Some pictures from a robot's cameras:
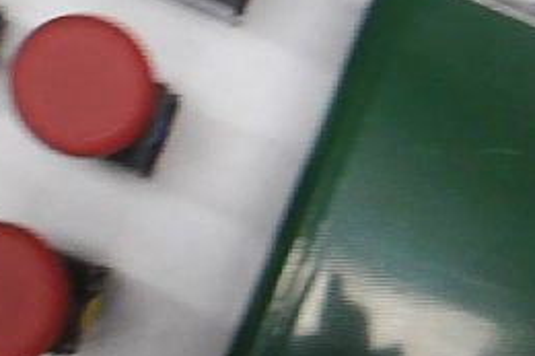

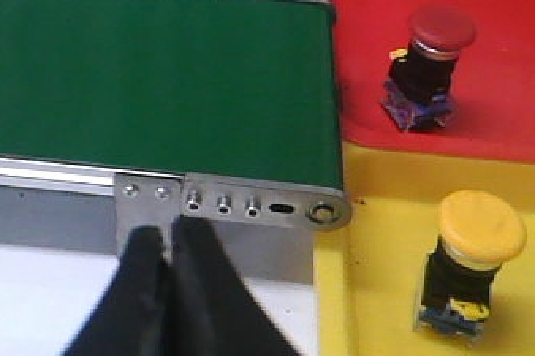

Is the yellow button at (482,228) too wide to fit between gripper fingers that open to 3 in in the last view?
no

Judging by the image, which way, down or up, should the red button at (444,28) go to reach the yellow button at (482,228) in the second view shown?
down

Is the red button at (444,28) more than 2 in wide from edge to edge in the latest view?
no

